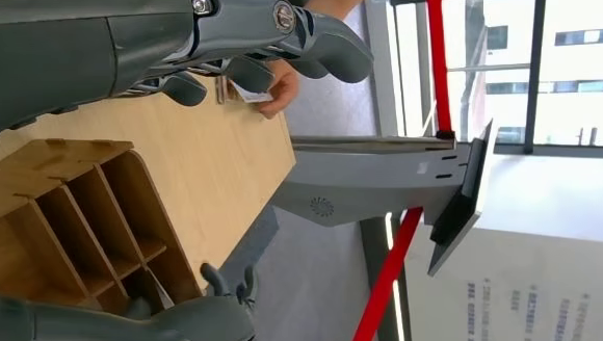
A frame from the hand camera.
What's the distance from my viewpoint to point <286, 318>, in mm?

about 2139mm

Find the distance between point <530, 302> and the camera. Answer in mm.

about 2996mm

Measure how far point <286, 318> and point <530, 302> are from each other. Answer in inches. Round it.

about 69in

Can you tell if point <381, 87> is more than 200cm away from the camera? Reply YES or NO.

YES

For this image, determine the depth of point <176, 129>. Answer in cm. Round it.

about 51cm

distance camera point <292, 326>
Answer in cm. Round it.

about 221cm

